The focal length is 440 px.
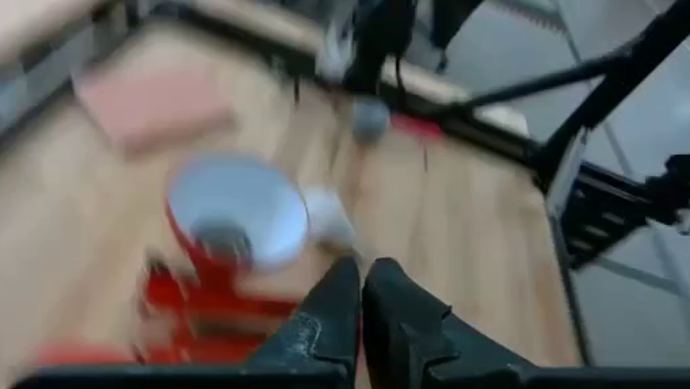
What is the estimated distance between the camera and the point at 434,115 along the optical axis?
0.780 meters

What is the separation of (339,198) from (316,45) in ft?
1.191

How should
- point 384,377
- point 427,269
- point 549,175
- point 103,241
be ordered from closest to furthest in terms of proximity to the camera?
point 384,377
point 103,241
point 427,269
point 549,175

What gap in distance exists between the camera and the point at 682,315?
2075 millimetres

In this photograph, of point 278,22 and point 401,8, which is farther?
point 278,22

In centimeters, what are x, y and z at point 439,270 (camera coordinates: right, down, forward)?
(12.2, 9.9, 57.5)

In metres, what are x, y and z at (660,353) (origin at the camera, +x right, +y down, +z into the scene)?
(1.319, 0.665, 1.875)

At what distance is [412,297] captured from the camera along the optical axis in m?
0.080

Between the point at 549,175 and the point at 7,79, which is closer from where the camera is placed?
the point at 7,79

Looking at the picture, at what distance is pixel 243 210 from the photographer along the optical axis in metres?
0.397

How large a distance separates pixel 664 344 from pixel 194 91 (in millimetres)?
2188

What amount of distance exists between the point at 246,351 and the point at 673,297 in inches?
95.85

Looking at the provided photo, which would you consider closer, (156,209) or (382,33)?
(156,209)

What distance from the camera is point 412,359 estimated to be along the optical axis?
0.063 meters

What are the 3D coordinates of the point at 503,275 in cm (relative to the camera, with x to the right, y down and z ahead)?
(21.6, 11.2, 60.9)

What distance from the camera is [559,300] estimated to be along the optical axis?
2.019 feet

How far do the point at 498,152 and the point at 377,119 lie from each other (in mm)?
259

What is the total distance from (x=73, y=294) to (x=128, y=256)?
61mm

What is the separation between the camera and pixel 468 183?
2.352 feet

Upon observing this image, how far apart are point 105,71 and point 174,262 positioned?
0.326 m

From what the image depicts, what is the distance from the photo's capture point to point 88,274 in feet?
1.347

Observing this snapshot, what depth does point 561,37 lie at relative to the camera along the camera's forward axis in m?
3.901

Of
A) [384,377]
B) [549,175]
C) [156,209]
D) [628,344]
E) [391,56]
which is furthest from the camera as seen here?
[628,344]
